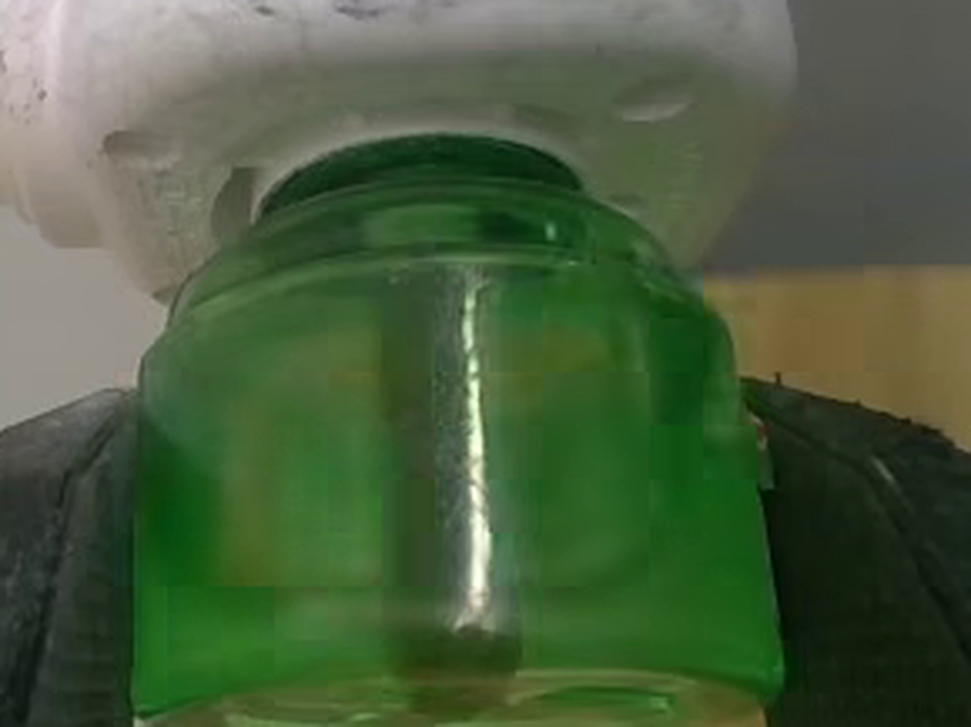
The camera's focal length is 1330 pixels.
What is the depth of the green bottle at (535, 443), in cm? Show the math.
True span ≈ 3.9 cm
Endpoints: (138, 443), (755, 443)
Span in the image = 755 − 138 = 617 px
Distance = focal length × true span ÷ span in the image = 1330 × 3.9 ÷ 617 = 8.4 cm
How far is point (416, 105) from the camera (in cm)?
8.4
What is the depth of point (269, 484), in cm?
8.0
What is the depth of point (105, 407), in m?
0.090
